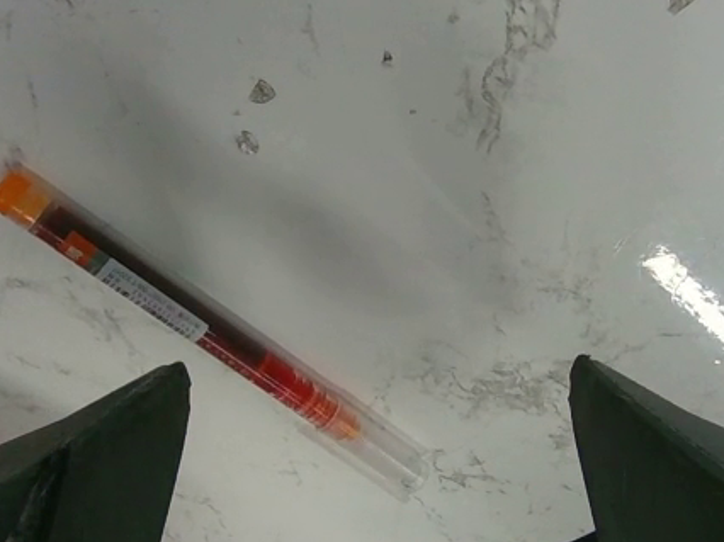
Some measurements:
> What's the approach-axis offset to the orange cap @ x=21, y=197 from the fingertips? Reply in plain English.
The along-axis distance from the fingertips to the orange cap @ x=21, y=197 works out to 3.3 centimetres.
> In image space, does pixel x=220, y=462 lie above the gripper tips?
No.
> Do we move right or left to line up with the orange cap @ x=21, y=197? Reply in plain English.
The orange cap @ x=21, y=197 lies to the gripper's left.
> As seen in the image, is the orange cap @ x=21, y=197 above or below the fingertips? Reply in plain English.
In the image, the orange cap @ x=21, y=197 is above the fingertips.
